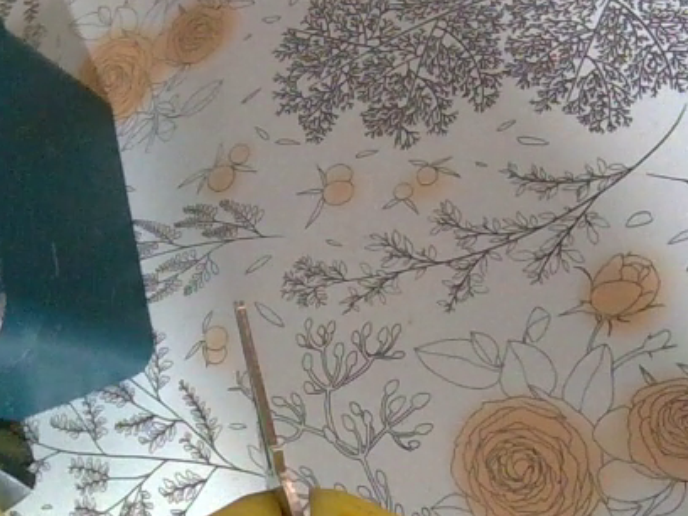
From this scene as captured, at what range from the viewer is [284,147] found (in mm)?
239

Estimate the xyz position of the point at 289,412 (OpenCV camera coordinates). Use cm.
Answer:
(-1.8, 5.0, 21.2)

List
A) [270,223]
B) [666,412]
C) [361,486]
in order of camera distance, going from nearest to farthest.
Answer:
[666,412] < [361,486] < [270,223]

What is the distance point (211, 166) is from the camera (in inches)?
9.76

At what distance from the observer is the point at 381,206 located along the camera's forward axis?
220 mm

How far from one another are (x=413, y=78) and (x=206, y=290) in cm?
10.3

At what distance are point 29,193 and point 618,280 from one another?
17.5 cm

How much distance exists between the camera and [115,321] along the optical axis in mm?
215

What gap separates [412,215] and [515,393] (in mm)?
64

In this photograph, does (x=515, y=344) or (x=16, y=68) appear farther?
(x=16, y=68)

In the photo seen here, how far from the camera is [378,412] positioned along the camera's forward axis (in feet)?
0.665

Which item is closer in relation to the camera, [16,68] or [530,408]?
[530,408]

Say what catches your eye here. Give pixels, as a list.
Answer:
- key [260, 398]

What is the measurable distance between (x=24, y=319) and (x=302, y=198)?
10.0cm

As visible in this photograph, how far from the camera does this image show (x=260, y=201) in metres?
0.236

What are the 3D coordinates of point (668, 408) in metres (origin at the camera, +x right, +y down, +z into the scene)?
(0.084, 0.040, 0.178)

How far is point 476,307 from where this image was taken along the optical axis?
20.1 centimetres

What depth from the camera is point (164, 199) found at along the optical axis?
0.825 feet
